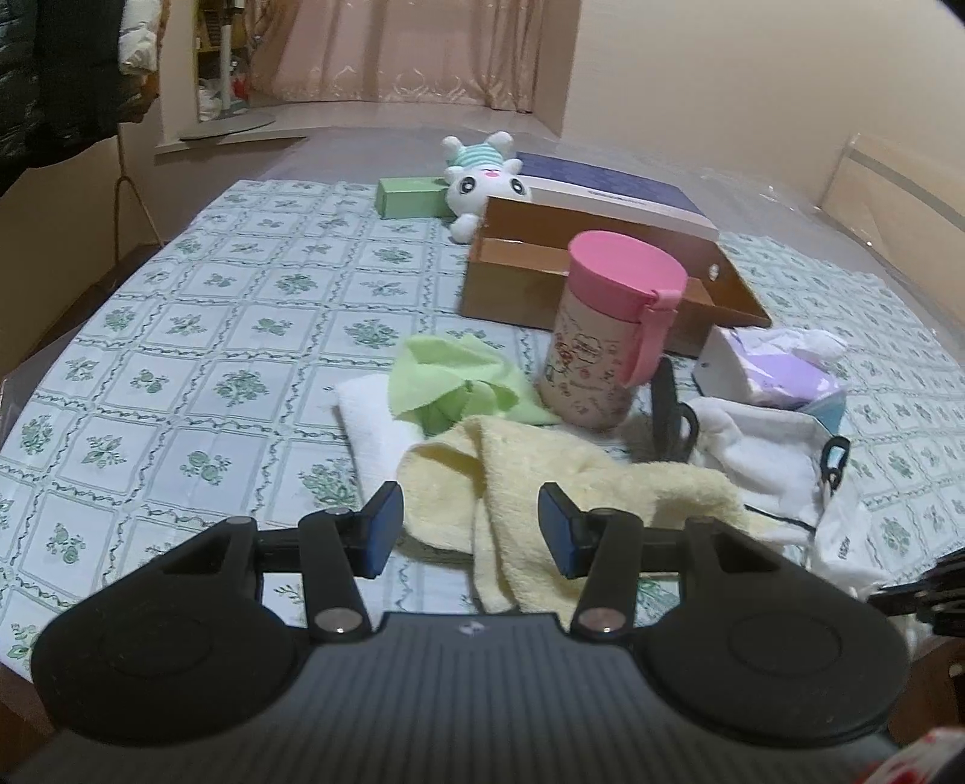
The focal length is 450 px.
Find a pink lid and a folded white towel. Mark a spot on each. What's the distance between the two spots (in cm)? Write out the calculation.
Pink lid: pixel (625, 265), depth ≈ 29.8 cm
Folded white towel: pixel (374, 422), depth ≈ 30.2 cm
Gap across the image ≈ 20.7 cm
Depth gap = 30.2 - 29.8 = 0.4 cm
Straight-line distance = sqrt(gap across the image^2 + depth gap^2) = sqrt(20.7^2 + 0.4^2) = 20.7 cm
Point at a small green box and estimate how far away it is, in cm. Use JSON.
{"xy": [410, 198], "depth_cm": 63.5}
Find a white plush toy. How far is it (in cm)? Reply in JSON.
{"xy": [482, 180], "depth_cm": 58.6}
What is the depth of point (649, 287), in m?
0.28
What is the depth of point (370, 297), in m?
0.47
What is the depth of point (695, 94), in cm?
119.0
